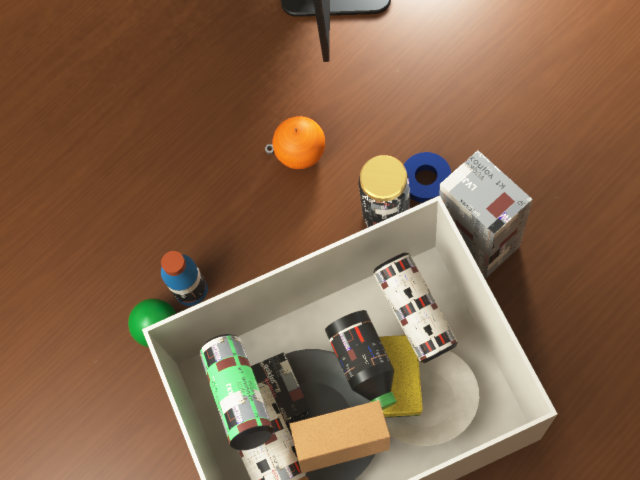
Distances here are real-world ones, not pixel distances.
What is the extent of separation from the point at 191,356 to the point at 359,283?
25.0 cm

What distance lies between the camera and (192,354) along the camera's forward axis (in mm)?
1396

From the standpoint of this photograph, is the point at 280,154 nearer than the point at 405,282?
No

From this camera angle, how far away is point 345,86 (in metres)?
1.535

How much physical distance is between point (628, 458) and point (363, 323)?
0.385m

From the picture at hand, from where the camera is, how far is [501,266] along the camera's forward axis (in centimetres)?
141.6

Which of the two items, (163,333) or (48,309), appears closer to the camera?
(163,333)

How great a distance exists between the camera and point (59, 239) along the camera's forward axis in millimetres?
1488

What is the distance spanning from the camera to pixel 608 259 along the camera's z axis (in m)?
1.406

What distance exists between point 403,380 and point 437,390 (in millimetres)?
72

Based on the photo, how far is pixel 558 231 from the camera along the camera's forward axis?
1.426 m

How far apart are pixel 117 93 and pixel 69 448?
0.536 m

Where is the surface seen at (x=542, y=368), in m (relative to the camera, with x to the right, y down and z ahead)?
(0.294, 0.170, 1.362)

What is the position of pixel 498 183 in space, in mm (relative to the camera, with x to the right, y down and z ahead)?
(221, -70, 1277)

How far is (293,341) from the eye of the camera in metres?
1.401

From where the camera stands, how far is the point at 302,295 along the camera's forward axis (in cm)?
137.4

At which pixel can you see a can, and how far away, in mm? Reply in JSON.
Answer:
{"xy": [415, 307], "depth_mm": 1271}

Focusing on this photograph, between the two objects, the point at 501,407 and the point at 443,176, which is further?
the point at 443,176
